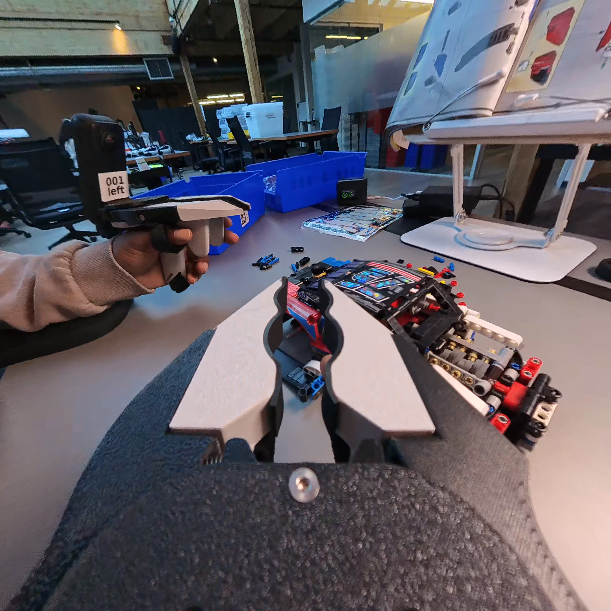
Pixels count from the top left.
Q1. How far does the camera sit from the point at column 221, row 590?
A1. 38 mm

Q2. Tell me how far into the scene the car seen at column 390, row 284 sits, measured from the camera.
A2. 215 mm

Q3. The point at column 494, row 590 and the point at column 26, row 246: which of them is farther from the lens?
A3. the point at column 26, row 246

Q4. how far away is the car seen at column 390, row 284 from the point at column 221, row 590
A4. 204 mm

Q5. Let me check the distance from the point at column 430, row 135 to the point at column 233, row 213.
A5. 315 mm

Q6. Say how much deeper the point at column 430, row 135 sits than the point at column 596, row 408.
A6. 190 mm

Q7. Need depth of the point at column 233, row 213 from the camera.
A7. 268 mm

